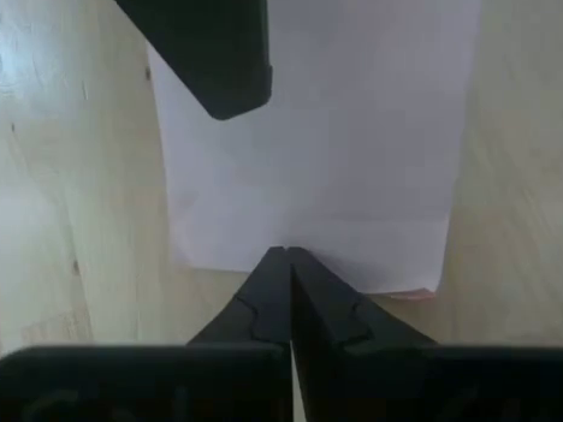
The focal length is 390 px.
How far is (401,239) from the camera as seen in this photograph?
100 millimetres

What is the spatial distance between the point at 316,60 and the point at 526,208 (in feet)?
0.213

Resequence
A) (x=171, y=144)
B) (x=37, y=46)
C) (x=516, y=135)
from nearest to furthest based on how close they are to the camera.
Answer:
(x=516, y=135), (x=171, y=144), (x=37, y=46)

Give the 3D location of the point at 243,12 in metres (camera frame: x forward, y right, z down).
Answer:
(0.065, -0.006, -0.033)

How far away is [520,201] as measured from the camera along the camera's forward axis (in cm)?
9.5

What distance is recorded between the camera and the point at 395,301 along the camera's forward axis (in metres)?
0.099

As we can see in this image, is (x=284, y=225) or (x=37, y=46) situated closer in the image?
(x=284, y=225)

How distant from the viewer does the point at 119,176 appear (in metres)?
0.129

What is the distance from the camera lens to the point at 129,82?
131mm

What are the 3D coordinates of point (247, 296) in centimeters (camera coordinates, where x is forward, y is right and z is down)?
(7.4, -0.7, 1.6)

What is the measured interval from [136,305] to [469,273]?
0.318 feet

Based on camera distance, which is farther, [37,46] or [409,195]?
[37,46]

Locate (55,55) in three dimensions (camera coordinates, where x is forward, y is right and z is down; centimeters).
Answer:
(14.2, -8.7, -6.0)

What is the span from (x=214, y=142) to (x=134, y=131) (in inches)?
1.28

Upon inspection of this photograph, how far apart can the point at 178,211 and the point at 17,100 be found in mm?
90

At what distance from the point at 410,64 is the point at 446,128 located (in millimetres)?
20

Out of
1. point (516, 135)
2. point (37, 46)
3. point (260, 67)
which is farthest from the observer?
point (37, 46)

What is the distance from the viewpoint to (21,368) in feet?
0.102

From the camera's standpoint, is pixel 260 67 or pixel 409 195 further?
pixel 409 195

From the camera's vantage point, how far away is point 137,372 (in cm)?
3.2

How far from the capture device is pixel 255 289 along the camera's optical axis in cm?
7.8

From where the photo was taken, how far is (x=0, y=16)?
15.3cm

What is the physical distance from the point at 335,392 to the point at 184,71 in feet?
0.210
